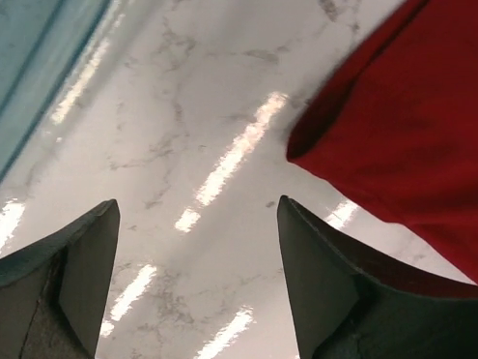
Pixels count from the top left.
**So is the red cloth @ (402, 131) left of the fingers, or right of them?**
right

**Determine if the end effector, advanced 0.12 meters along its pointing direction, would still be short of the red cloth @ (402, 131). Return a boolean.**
false

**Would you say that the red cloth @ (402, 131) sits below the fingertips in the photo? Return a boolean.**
false

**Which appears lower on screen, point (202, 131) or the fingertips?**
the fingertips

